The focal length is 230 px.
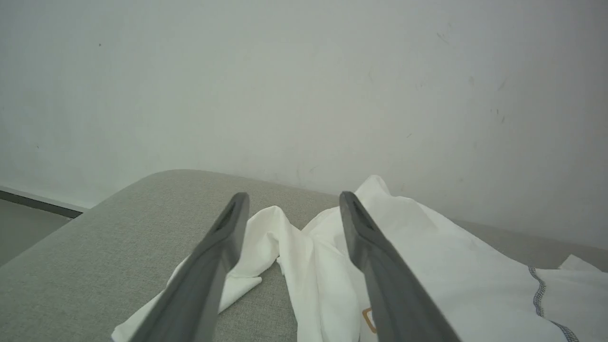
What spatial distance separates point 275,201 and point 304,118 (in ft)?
0.747

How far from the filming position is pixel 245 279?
0.779 feet

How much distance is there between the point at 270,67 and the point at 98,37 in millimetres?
413

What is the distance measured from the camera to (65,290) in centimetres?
21.4

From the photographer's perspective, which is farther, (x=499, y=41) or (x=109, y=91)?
(x=109, y=91)

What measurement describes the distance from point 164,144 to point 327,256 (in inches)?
21.87

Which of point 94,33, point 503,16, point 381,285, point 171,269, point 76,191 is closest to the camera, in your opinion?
point 381,285

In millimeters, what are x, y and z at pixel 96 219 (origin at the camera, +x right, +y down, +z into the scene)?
(-283, 73, 314)

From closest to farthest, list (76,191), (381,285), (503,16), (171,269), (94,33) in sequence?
1. (381,285)
2. (171,269)
3. (503,16)
4. (94,33)
5. (76,191)

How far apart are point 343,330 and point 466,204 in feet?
1.765

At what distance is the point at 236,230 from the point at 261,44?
49.3 centimetres

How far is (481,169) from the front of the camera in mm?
535

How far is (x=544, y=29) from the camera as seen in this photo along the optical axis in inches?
16.06

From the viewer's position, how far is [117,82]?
55.8 cm

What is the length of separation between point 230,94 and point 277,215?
0.365m

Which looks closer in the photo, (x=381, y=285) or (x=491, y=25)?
(x=381, y=285)

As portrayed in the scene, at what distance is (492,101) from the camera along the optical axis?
47.2 centimetres

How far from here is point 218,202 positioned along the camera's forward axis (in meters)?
0.376

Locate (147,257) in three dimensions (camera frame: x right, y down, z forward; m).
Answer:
(-0.172, 0.102, 0.258)

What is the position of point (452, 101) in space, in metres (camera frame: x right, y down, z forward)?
(0.314, -0.137, 0.483)

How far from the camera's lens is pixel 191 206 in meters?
0.356

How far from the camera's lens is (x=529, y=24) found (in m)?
0.409

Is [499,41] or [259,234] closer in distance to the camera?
[259,234]
